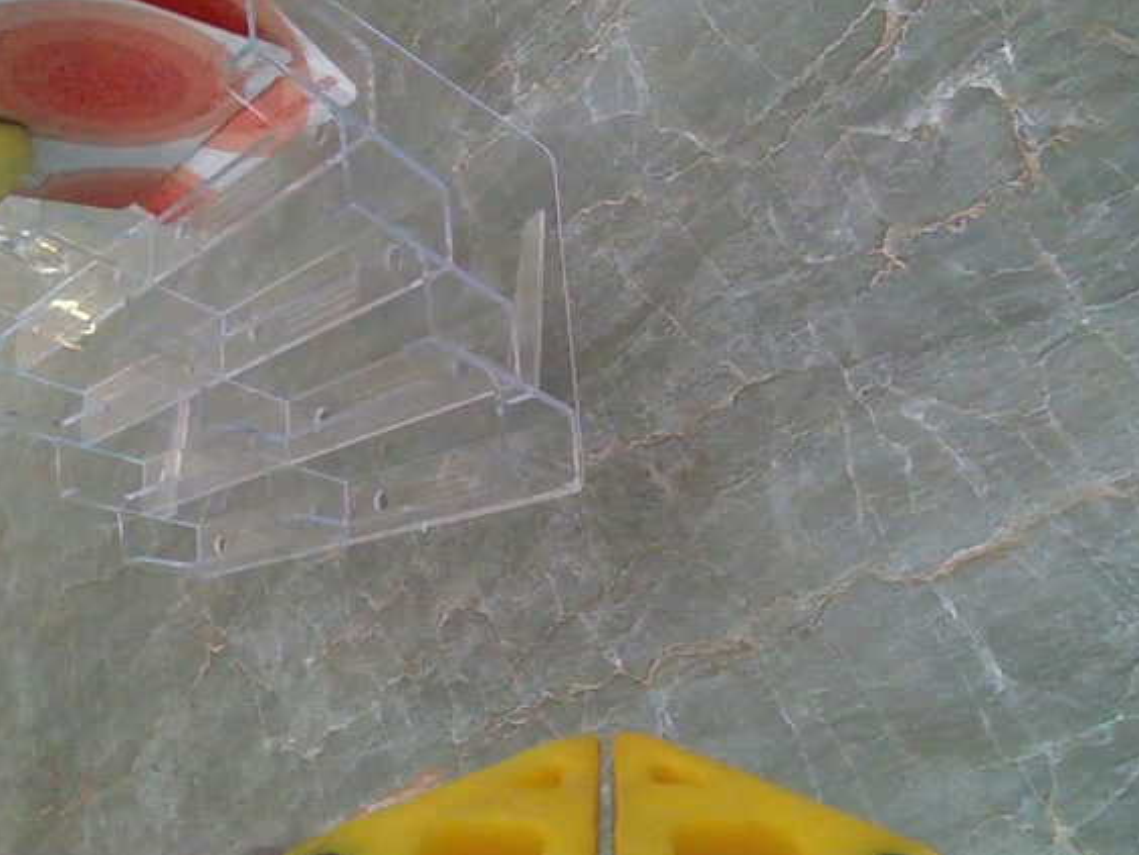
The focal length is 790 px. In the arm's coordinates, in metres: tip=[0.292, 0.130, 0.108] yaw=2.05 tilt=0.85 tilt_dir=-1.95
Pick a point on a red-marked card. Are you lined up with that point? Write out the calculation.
Red-marked card: at (104, 67)
Where the gripper would land if it went straight down: (869, 691)
Error right in the image ≈ -0.109 m
Error up in the image ≈ 0.126 m
Image right, in the arm's axes = (cos(yaw), sin(yaw)) = (cos(2.05), sin(2.05)) = (-0.461, 0.887)
Image up, in the arm's axes = (-sin(yaw), cos(yaw)) = (-0.887, -0.461)
Move = error right × image right + error up × image up = -0.109 × (-0.461, 0.887) + 0.126 × (-0.887, -0.461) = (-0.062, -0.155) m
Goal = tip + move = (0.292, 0.130) + (-0.062, -0.155) = (0.230, -0.025) m
Length of the move = √((-0.062)² + (-0.155)²) = 0.167 m
Lined up (within 0.02 m)? 0.167 ≥ 0.02, so no
